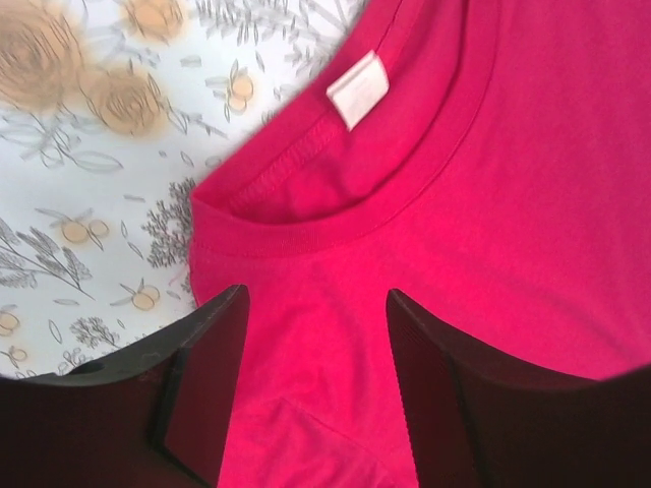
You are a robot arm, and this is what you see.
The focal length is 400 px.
1. If this image were displayed mirrored, would the part of the fabric at (486, 193) show up on the right or left half?
Left
2. If the robot was trying to centre the fabric at (486, 193), did its aim overshoot to the left?
Yes
